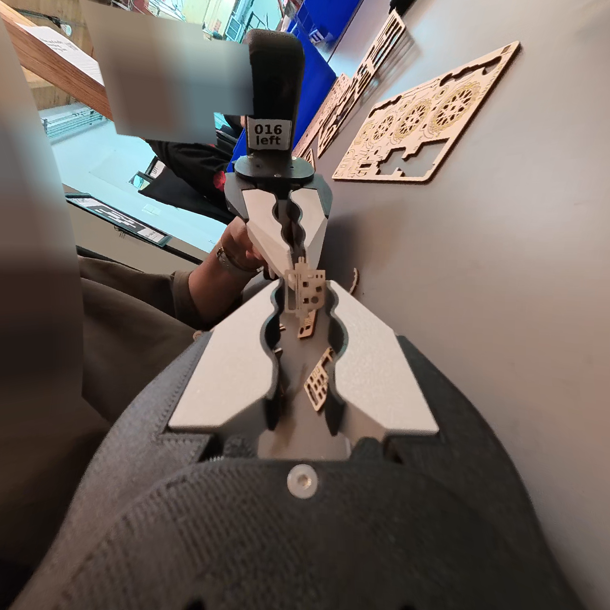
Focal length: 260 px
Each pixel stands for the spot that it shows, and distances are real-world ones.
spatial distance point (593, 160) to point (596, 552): 13.4 cm
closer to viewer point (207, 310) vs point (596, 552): point (596, 552)
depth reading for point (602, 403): 7.7 cm
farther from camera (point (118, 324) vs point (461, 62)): point (118, 324)
